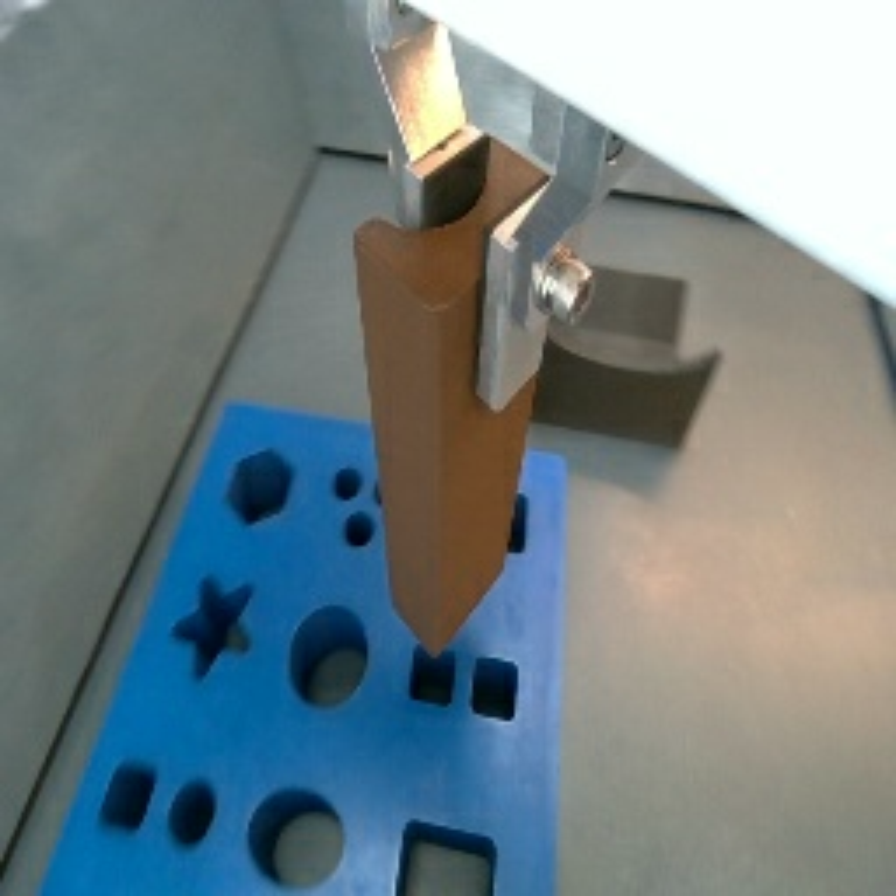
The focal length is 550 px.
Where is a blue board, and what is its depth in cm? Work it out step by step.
Pixel: (229, 722)
Opposite edges: (135, 650), (562, 664)
Size in pixels = sqrt((562 - 135)**2 + (664 - 650)**2) = 427 px
True size ~ 23.0 cm
Distance from the camera = focal length * true size / size in pixels = 550 * 23.0 / 427 = 29.6 cm
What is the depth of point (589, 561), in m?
0.371
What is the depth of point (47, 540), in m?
0.313
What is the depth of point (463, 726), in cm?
27.6
